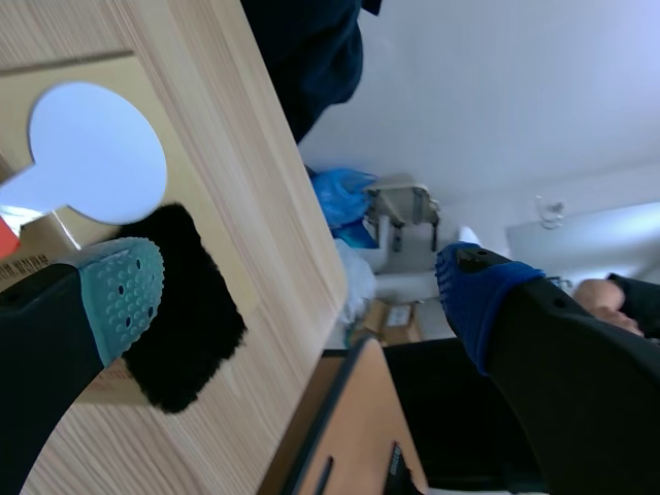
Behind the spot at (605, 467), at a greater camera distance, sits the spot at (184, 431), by 27 centimeters.
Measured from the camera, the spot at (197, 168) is 40 centimeters away.
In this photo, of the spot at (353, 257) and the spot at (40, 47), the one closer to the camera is the spot at (40, 47).
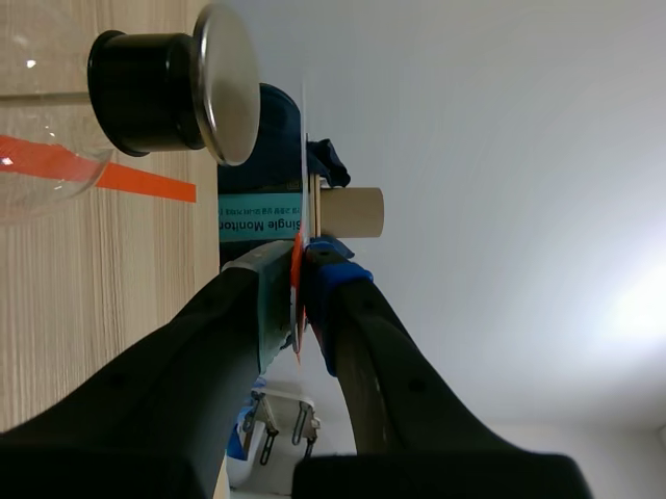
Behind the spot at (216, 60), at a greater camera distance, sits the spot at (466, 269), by 120 centimeters.
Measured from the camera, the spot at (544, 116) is 94 centimeters away.
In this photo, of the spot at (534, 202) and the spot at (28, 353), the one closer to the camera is the spot at (28, 353).
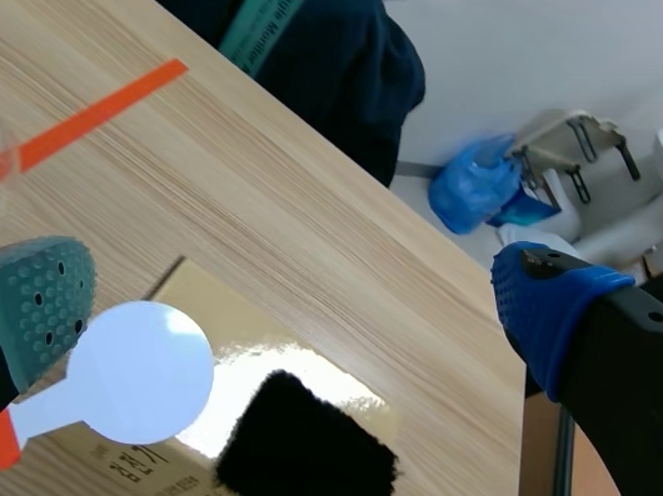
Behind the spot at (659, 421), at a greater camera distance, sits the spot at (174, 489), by 21 centimeters.
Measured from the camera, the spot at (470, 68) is 154 centimeters away.
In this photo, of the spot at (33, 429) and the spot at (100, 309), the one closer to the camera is the spot at (33, 429).
